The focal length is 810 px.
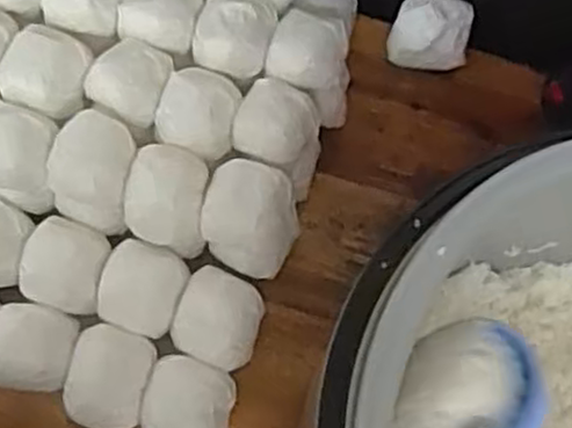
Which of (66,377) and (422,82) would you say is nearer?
(66,377)

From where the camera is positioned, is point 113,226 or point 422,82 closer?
point 113,226

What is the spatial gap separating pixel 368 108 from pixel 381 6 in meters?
0.105

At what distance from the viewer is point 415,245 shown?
0.459 meters

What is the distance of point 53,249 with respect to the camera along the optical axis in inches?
29.25

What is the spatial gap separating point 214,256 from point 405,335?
0.353 m

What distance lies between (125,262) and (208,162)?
117 mm

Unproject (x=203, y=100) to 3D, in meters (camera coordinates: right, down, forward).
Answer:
(-0.074, -0.103, 0.737)

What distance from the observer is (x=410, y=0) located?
2.605ft

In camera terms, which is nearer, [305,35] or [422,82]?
[305,35]

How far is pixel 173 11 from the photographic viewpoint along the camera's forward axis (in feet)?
2.451

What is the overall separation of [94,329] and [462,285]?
327mm

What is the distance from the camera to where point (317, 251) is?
786mm

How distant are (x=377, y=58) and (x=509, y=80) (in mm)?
137

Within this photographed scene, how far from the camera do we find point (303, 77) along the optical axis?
74.8 cm

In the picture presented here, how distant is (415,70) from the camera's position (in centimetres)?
83.3

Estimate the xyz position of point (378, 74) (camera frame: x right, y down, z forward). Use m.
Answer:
(0.095, -0.143, 0.836)

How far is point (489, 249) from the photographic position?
60.1 cm

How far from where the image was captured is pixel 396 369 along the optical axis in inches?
17.18

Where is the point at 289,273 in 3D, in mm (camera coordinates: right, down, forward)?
(3, 57, 778)

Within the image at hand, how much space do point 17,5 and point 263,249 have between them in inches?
12.90
